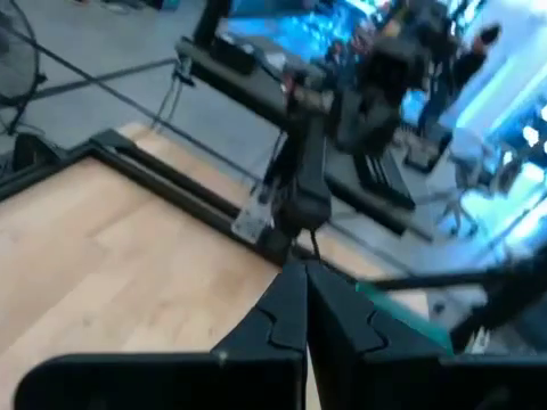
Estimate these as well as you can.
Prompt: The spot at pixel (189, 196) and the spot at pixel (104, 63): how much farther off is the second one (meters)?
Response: 2.3 m.

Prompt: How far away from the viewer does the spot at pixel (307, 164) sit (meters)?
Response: 0.6 m.

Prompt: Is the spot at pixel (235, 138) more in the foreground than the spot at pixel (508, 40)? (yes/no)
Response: Yes.

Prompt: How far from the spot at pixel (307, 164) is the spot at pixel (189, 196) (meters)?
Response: 0.2 m.

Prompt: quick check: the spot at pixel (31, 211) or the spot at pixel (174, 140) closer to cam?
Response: The spot at pixel (31, 211).

